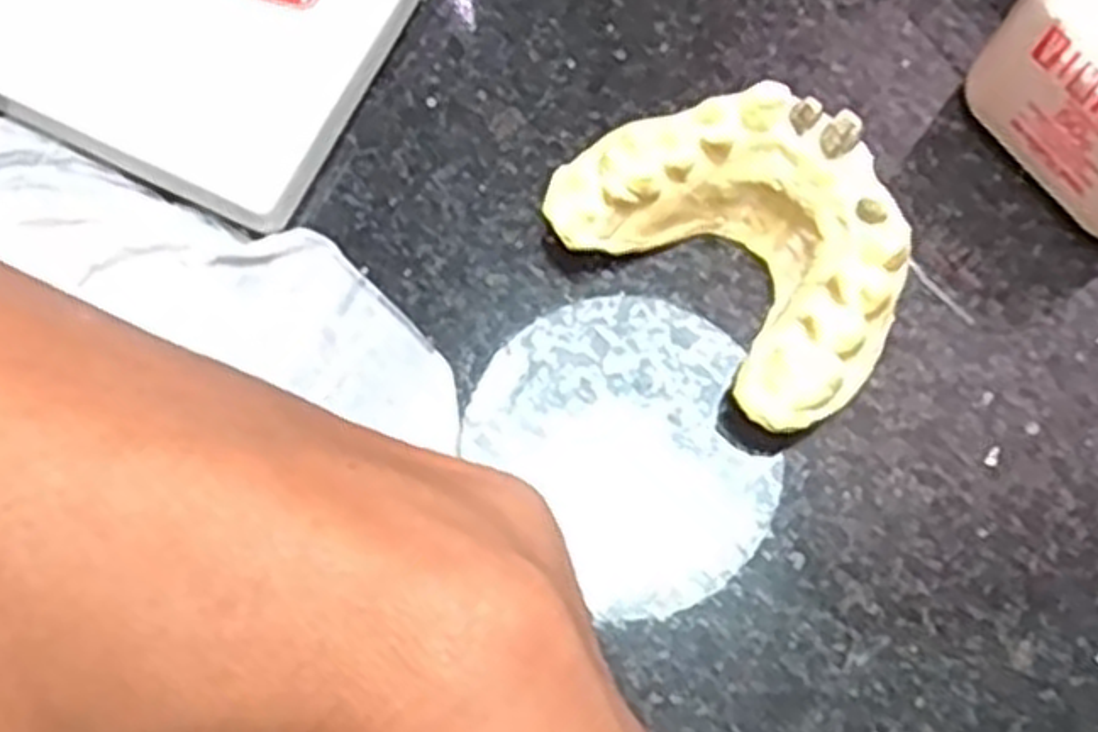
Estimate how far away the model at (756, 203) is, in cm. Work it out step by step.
Endpoints: (602, 136), (864, 387)
Real size ~ 5.7 cm
Size in pixels = sqrt((864 - 602)**2 + (387 - 136)**2) = 363 px
Focal length ~ 1130 px
Distance from the camera = focal length * real size / size in pixels = 1130 * 5.7 / 363 = 17.7 cm
